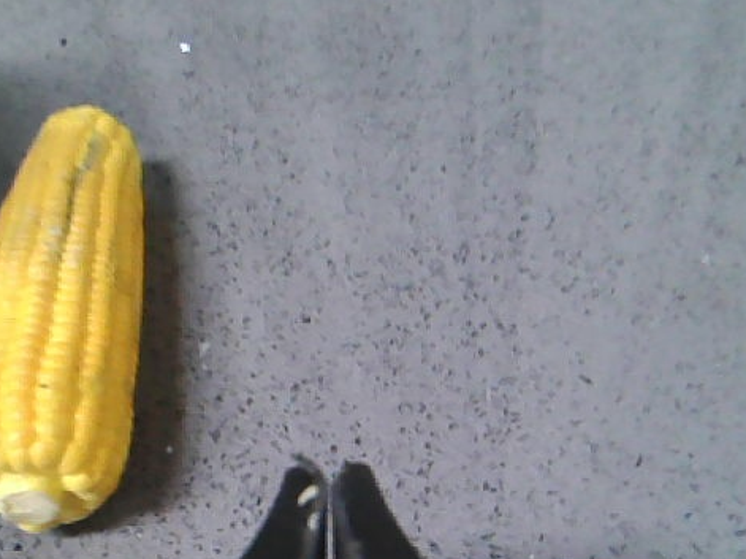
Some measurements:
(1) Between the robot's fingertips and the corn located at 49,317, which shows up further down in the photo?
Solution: The robot's fingertips are further down in the photo.
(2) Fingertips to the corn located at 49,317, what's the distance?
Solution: I'd put it at 5.0 inches.
